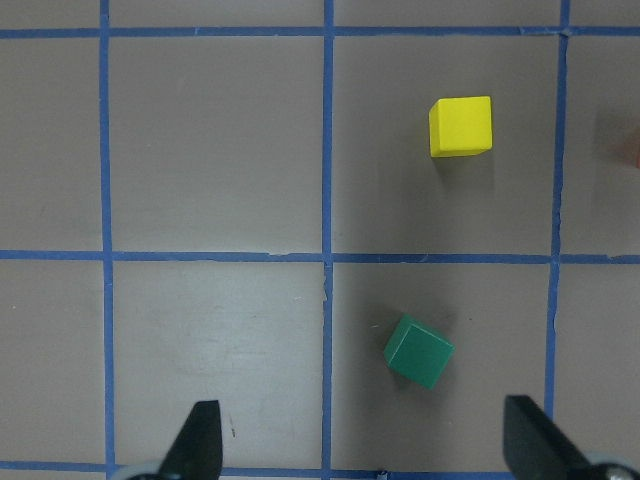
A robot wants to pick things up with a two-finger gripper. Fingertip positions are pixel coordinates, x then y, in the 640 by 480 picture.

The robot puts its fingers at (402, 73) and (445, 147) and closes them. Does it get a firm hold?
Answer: No

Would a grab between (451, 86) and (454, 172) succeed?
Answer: Yes

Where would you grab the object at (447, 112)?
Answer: [[418, 132], [494, 128]]

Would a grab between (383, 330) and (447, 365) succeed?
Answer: Yes

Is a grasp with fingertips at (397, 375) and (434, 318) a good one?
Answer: Yes

